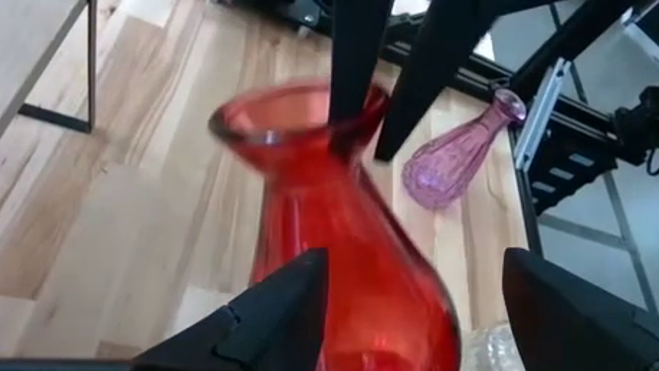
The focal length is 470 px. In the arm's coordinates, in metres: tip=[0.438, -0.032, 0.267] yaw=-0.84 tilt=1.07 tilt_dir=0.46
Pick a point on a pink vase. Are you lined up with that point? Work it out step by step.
Pink vase: at (456, 161)
Where the gripper would land if lowered straight down: (396, 292)
Gap right in the image ≈ 0.178 m
Gap up in the image ≈ 0.267 m
Image right, in the arm's axes = (cos(yaw), sin(yaw)) = (cos(-0.84), sin(-0.84)) = (0.667, -0.745)
Image up, in the arm's axes = (-sin(yaw), cos(yaw)) = (0.745, 0.667)
Move = gap right × image right + gap up × image up = 0.178 × (0.667, -0.745) + 0.267 × (0.745, 0.667) = (0.318, 0.045) m
Goal = tip + move = (0.438, -0.032) + (0.318, 0.045) = (0.756, 0.013) m
Length of the move = √(0.318² + 0.045²) = 0.321 m
Lined up (within 0.02 m)? 0.321 ≥ 0.02, so no
